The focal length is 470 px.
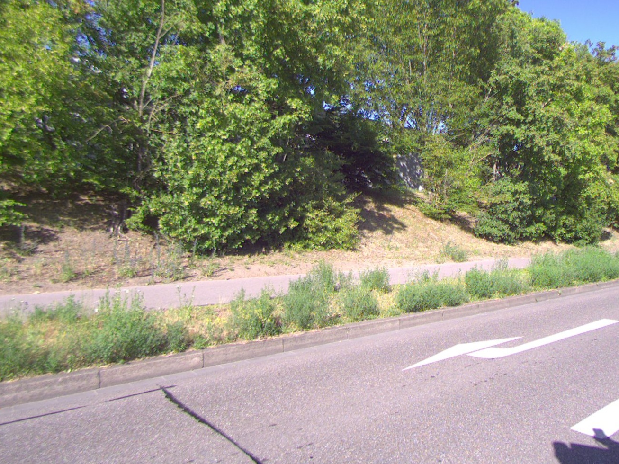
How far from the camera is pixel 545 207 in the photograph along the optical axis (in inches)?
717

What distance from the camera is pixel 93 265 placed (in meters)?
9.24

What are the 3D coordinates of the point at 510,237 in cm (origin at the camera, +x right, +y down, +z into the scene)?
(792, 21, 1785)

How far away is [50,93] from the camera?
31.7ft

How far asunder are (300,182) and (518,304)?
6840mm

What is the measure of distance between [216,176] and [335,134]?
749 centimetres

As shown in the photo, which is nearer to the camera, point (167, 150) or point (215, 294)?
point (215, 294)

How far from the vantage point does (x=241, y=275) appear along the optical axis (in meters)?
10.1

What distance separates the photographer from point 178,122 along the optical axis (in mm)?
12259

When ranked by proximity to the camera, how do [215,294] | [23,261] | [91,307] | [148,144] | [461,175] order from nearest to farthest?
[91,307] → [215,294] → [23,261] → [148,144] → [461,175]

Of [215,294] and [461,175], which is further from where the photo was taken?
[461,175]

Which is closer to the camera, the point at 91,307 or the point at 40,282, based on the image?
the point at 91,307

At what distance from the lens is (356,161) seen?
1761cm

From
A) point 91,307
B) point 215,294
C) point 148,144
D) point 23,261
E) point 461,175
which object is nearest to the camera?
point 91,307

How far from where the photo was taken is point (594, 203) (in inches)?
798

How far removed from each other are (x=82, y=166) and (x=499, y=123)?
500 inches

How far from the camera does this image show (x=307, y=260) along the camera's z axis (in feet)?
38.0

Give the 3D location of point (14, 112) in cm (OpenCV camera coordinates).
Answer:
(-490, -193, 831)

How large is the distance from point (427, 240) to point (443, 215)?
8.93 feet

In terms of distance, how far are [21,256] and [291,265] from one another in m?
5.21

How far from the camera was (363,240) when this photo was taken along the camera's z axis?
14.1 metres

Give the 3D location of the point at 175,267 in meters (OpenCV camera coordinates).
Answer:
(-2.53, 0.65, 9.29)

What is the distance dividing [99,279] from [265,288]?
3.12 m
